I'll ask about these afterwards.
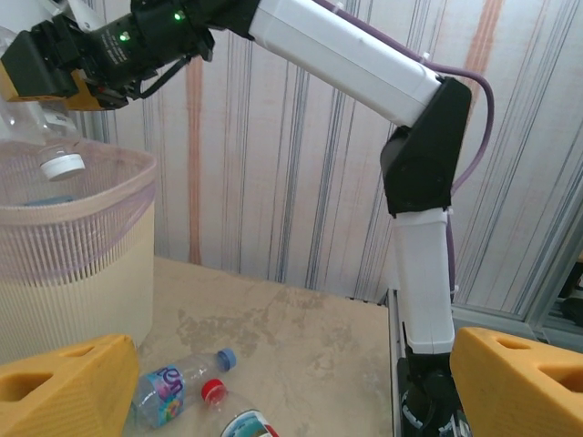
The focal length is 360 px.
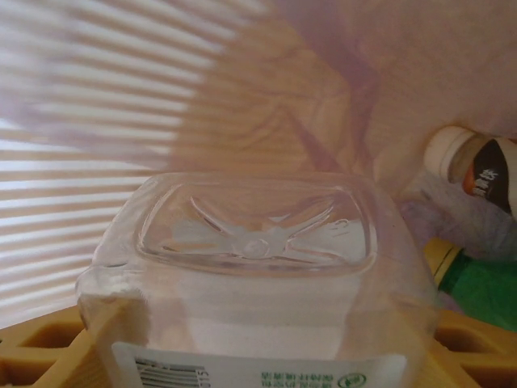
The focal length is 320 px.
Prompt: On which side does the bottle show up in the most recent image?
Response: Right

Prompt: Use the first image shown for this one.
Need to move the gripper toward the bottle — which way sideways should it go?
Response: Left

